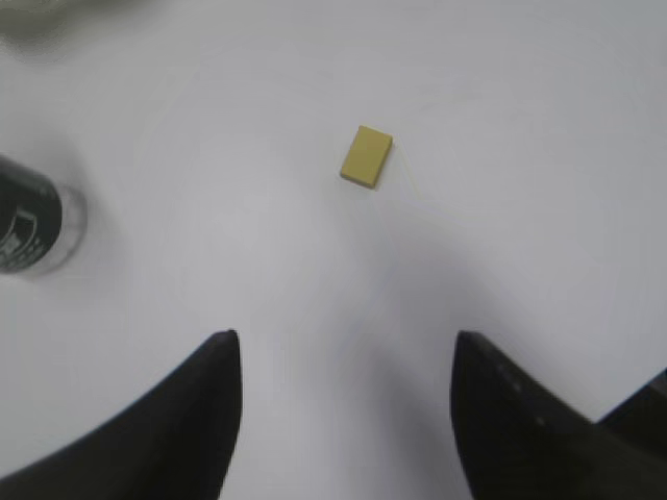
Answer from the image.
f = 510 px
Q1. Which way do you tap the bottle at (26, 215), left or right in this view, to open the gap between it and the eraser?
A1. left

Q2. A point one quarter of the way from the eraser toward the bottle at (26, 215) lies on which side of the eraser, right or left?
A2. left

